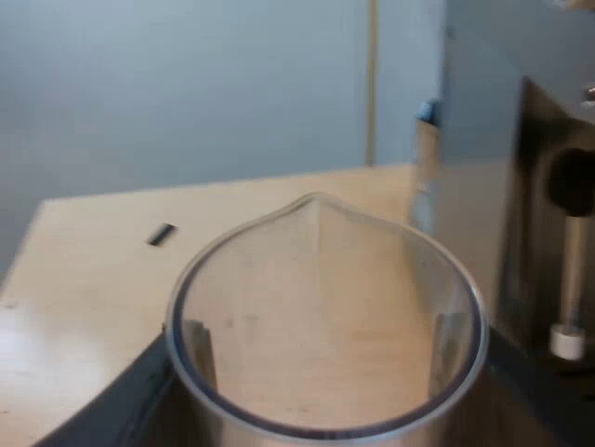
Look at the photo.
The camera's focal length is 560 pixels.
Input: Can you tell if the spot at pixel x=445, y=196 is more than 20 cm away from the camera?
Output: Yes.
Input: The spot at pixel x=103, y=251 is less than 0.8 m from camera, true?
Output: Yes.
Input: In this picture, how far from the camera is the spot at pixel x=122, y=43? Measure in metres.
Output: 0.986 m.
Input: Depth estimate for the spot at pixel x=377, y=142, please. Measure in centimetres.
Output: 110.5 cm.
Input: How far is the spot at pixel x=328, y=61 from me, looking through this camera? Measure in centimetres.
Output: 102.5 cm.
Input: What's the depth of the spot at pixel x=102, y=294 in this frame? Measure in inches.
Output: 18.8 in.
